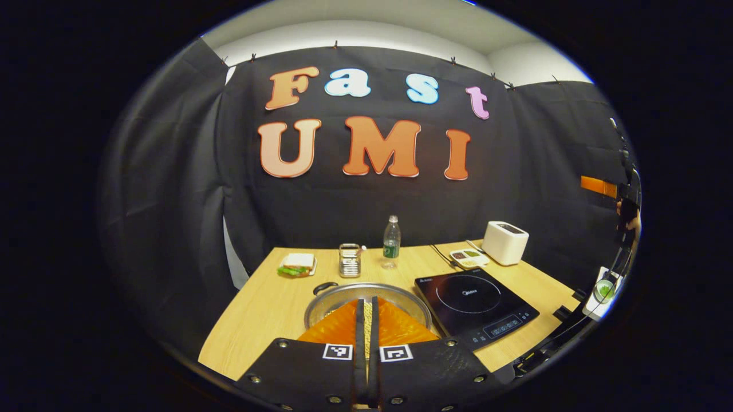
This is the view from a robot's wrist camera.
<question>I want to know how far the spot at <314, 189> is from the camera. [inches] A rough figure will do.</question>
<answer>34 inches.</answer>
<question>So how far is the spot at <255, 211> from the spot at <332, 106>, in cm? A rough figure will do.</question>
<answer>76 centimeters.</answer>
